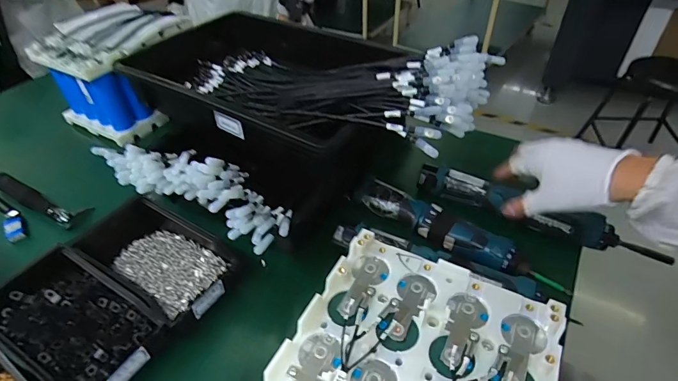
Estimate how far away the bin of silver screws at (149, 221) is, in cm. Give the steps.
Edges: (73, 244), (241, 270)
True size: about 20.8 cm
Apparent size = sqrt((241 - 73)^2 + (270 - 244)^2) = 170 px
Focal length: about 400 px
Distance from the camera = focal length * true size / apparent size = 400 * 20.8 / 170 = 48.9 cm
